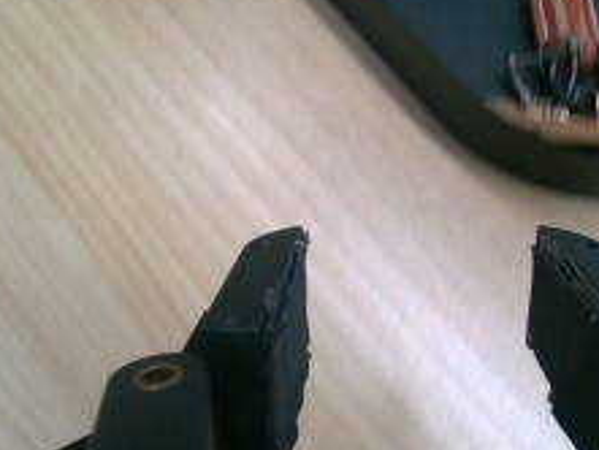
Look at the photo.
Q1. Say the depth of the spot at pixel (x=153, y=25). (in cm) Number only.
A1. 23.4

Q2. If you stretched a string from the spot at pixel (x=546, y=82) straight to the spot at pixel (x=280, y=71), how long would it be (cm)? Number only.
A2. 9.8

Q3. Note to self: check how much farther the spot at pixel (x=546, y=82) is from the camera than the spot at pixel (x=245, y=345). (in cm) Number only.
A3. 13.7

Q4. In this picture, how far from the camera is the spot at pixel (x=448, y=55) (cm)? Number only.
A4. 21.9

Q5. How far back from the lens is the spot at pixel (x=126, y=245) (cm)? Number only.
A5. 20.1

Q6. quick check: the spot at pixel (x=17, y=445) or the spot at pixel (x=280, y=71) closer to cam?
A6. spot at pixel (x=17, y=445)

